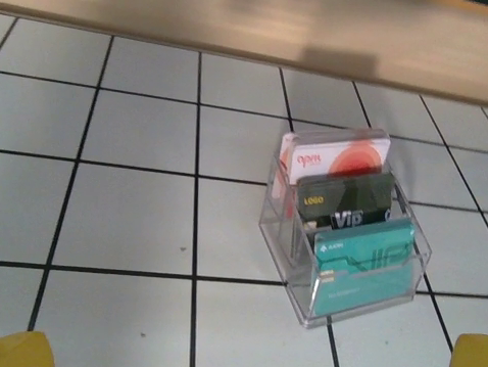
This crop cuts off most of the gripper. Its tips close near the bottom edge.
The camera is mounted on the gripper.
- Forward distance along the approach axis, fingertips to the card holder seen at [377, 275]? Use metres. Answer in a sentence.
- The fingertips would draw level with the card holder seen at [377, 275] after a forward move of 0.171 m.
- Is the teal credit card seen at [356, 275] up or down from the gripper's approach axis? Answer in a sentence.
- In the gripper's frame, pointing straight at the teal credit card seen at [356, 275] requires the gripper to move down.
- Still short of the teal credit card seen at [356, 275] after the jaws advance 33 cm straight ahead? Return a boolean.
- False
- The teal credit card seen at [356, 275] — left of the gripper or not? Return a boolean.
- False
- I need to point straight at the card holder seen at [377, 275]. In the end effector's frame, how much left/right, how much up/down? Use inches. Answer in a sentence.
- In the tool frame, pointing the fingers straight at the card holder seen at [377, 275] calls for a shift of 3.7 in right and 4.0 in down.
